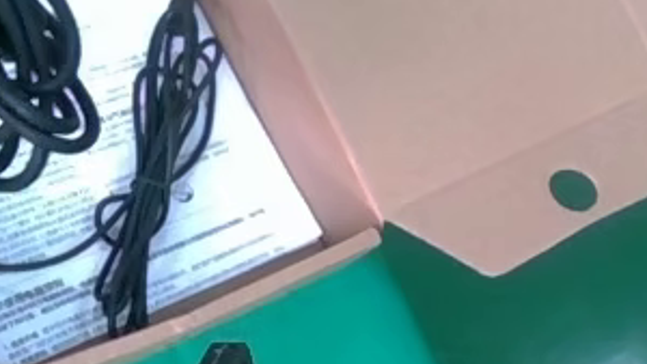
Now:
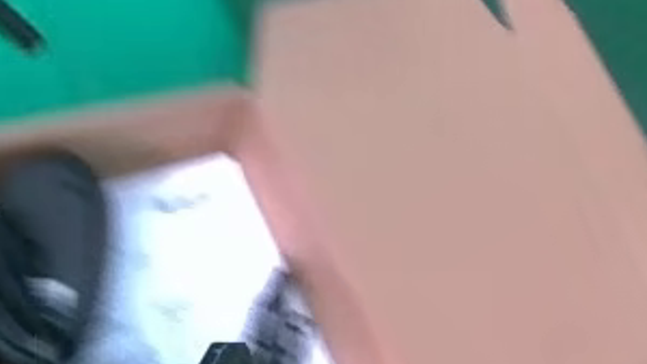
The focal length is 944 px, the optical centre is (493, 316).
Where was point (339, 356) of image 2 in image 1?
[254, 82]
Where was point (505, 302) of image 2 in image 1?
[456, 26]
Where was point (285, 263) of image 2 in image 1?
out of view
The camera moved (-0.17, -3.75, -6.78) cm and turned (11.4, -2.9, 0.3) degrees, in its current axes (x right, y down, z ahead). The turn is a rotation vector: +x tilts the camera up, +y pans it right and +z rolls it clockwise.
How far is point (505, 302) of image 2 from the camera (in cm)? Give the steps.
Same point in image 1: (456, 26)
Lens distortion: small
With the camera's turn undone = (456, 26) rotated by (-11.4, 2.9, -0.3) degrees = (503, 222)
Shift in y = 222 - 302 = -80 px
Pixels from centre = 222 - 316 = -94 px
Depth = (focal length · move down - pixels from centre · move ahead) / shift = (944 · (-3.75) - (-94) · (-6.78)) / (-80) = (-3540 - 637.32) / (-80) = -4177.32 / (-80) = 52.2 cm
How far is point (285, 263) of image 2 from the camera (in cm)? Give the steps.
Same point in image 1: out of view, so can't triangulate
Estimated depth ≈ 53.1 cm
